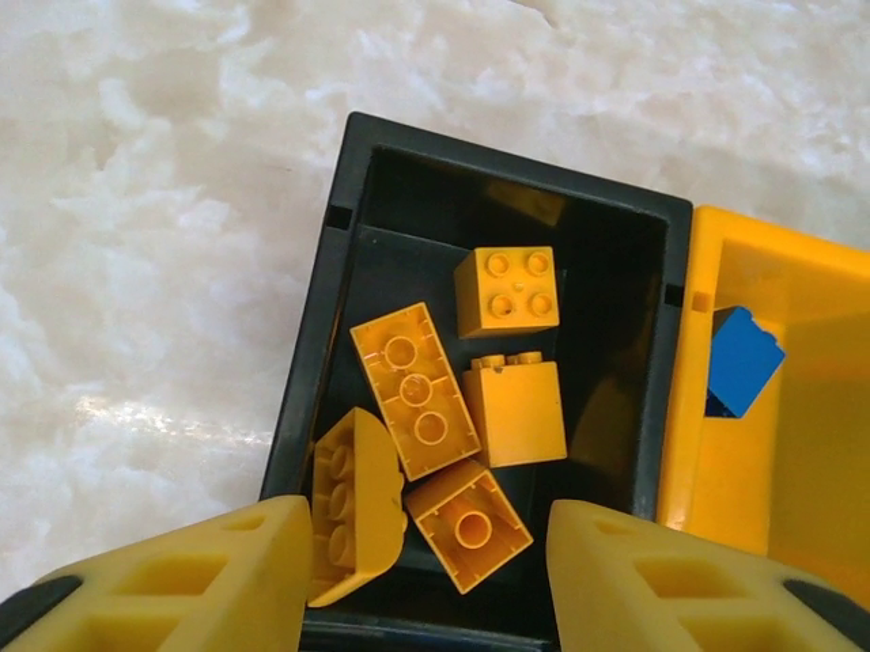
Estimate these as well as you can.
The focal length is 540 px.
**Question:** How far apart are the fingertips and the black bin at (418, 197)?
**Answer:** Approx. 0.134 meters.

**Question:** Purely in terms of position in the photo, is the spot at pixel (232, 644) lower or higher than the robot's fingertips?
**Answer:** Lower.

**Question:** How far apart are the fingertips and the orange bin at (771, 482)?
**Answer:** Approx. 0.238 meters.

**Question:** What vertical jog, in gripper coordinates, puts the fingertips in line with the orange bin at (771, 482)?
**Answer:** Down: 0.108 meters.

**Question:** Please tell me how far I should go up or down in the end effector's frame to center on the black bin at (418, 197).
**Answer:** Up: 0.029 meters.

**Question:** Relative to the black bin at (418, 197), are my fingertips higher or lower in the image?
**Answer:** Lower.

